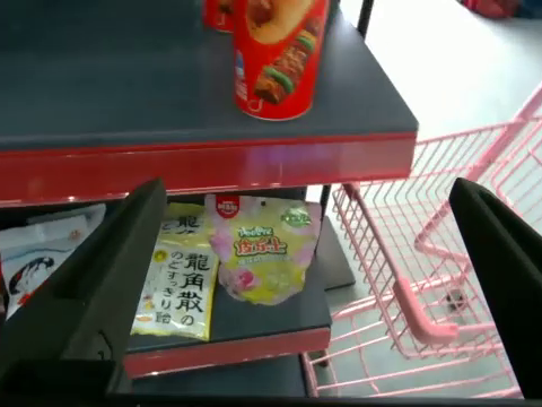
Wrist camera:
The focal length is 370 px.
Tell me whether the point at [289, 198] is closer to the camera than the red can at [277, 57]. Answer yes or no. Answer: No.
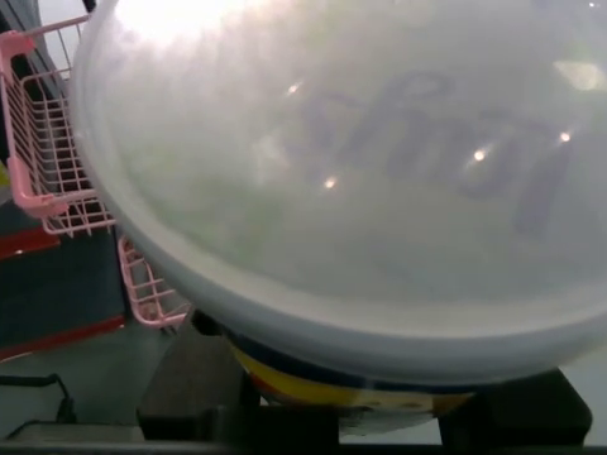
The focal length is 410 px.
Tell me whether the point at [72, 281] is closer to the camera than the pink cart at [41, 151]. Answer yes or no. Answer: No.
